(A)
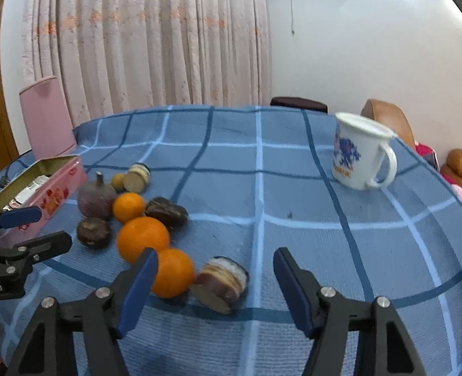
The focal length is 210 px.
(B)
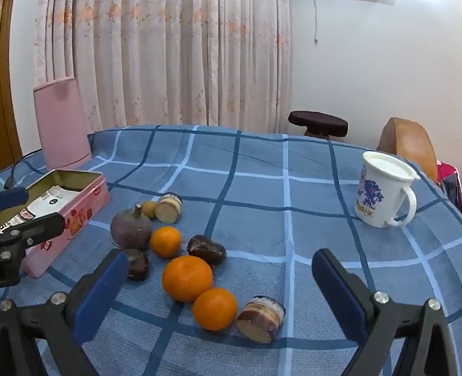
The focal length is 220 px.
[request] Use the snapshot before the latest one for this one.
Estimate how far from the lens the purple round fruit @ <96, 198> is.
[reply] 19.1 cm
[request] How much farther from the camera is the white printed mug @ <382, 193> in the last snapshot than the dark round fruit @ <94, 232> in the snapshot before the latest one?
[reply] 10.1 cm
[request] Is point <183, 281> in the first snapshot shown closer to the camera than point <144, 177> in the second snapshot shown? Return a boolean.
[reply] true
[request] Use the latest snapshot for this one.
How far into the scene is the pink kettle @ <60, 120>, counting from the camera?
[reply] 38.9 cm
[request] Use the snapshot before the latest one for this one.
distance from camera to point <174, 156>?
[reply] 35.7 cm
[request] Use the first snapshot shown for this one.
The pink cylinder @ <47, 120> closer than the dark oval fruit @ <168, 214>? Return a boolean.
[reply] false
